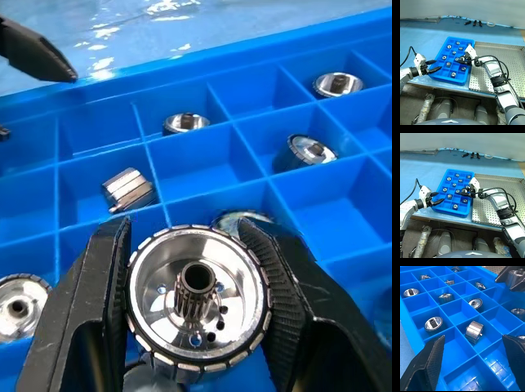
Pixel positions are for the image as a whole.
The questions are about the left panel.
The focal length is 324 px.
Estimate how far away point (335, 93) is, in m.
0.218
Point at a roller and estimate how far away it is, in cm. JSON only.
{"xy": [196, 306], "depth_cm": 7.2}
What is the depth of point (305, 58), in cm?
22.3
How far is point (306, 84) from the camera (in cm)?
23.3
